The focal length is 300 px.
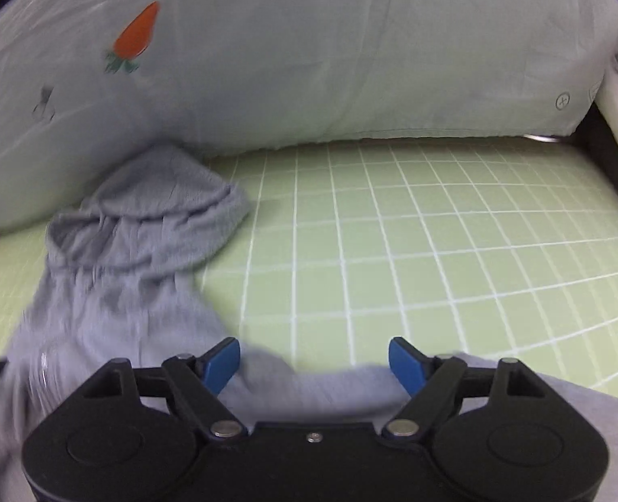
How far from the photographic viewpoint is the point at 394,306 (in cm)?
20.8

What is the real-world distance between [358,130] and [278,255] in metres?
0.177

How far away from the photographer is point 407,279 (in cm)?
22.1

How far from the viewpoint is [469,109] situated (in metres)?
0.294

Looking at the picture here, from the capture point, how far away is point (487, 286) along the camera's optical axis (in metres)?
0.201

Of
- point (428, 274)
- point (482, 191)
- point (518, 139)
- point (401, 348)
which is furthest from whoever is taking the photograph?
point (518, 139)

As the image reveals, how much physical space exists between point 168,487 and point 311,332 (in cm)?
17.6

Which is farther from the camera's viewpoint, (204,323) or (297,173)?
(297,173)

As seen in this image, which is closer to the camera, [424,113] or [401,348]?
[401,348]

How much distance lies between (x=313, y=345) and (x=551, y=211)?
10.52 inches

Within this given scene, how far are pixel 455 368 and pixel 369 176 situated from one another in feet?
0.849

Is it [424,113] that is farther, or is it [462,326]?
[424,113]

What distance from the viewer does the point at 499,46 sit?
208 millimetres

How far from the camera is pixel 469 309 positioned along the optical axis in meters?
0.194

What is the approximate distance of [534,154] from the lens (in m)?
0.296

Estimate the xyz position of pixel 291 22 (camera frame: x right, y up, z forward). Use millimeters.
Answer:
(-15, 186, 195)

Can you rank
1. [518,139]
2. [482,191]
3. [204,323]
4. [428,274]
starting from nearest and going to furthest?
[204,323]
[428,274]
[482,191]
[518,139]

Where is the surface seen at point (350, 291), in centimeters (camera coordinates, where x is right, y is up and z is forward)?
(3.1, -3.0, 22.5)

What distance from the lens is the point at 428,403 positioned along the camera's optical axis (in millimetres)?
64

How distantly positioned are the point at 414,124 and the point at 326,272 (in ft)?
0.711

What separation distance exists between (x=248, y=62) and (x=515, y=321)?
30.1 cm

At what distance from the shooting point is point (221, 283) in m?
0.256

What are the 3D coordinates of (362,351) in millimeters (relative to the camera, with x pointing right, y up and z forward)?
(35, -66, 191)
